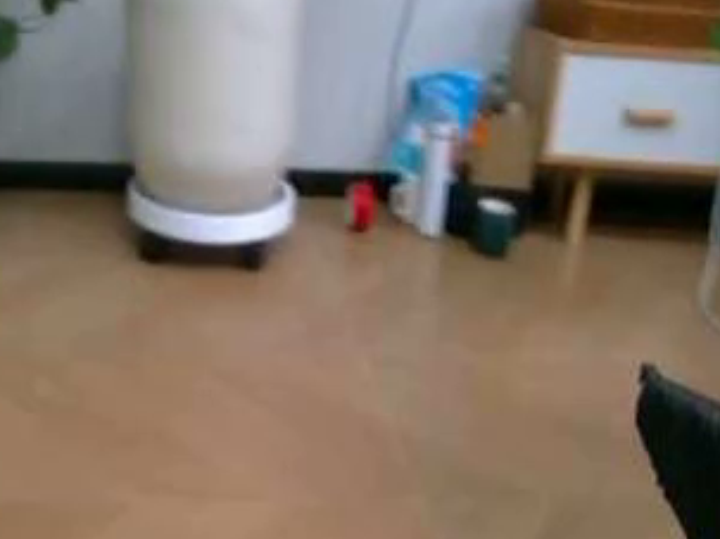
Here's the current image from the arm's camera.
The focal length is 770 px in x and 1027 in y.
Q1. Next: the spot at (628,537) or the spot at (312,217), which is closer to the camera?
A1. spot at (628,537)

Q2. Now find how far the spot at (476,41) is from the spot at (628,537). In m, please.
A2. 1.37

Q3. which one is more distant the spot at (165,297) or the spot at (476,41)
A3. spot at (476,41)

